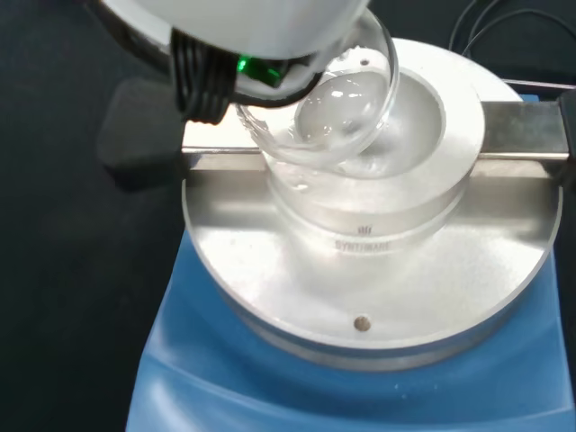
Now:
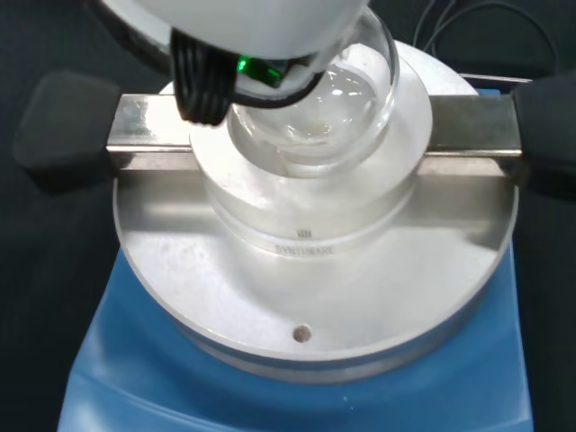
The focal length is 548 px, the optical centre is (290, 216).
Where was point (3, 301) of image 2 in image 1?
[63, 294]
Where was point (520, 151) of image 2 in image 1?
[567, 155]
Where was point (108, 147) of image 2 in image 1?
[183, 148]
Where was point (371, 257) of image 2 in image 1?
[425, 253]
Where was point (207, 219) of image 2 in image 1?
[270, 216]
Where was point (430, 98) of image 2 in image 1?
[482, 104]
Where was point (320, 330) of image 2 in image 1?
[379, 321]
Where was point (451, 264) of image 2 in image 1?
[501, 260]
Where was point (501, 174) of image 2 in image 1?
[547, 176]
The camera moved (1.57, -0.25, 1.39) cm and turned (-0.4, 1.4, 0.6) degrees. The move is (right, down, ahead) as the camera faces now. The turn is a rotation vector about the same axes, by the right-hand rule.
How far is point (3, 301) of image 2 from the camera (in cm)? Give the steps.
In image 1: (63, 294)
Lens distortion: small
With the camera's turn undone = (63, 294) rotated by (0.4, -1.4, -0.6) degrees = (48, 293)
Disparity in x = 48 - 3 = 45 px
Pixels from centre = 48 - 290 = -242 px
Depth = (focal length * move right - pixels from centre * move ahead) / disparity = (548 * 1.57 - (-242) * 1.39) / 45 = (860.36 - (-336.38)) / 45 = 1196.74 / 45 = 26.6 cm
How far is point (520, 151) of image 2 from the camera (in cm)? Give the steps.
In image 1: (567, 155)
Lens distortion: small
With the camera's turn undone = (567, 155) rotated by (0.4, -1.4, -0.6) degrees = (550, 149)
Disparity in x = 550 - 520 = 30 px
Pixels from centre = 550 - 290 = 260 px
Depth = (focal length * move right - pixels from centre * move ahead) / disparity = (548 * 1.57 - 260 * 1.39) / 30 = (860.36 - 361.4) / 30 = 498.96 / 30 = 16.6 cm
